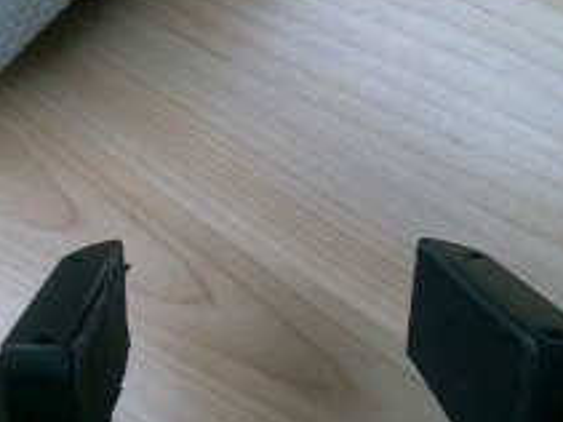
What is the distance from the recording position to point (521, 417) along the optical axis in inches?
2.87

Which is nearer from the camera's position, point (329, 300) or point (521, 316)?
point (521, 316)

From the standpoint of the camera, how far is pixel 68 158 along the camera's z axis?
14.5 cm

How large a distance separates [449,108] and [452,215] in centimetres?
2.7

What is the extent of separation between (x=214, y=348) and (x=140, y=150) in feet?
0.175

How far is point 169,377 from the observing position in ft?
0.453

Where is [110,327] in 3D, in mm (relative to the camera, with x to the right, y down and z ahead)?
(-26, 18, 86)

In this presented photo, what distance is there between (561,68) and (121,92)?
111mm

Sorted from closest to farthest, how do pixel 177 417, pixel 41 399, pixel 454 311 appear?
pixel 41 399 → pixel 454 311 → pixel 177 417

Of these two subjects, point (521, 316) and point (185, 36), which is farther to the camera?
point (185, 36)

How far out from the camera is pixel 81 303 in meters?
0.076

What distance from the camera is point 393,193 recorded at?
0.483 ft

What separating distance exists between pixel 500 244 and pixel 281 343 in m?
0.058

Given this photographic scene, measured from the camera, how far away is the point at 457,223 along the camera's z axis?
0.147 metres

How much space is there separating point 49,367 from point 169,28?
0.109 metres

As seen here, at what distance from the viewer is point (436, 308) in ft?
0.310

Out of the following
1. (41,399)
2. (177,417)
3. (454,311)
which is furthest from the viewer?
(177,417)

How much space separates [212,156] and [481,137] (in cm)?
6.7

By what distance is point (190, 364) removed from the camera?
0.455 ft

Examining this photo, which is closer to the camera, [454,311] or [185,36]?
[454,311]

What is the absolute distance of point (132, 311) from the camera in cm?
14.0

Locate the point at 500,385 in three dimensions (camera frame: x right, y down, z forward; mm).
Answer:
(28, 23, 77)

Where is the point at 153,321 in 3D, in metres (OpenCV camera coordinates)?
(-0.032, 0.028, 0.140)
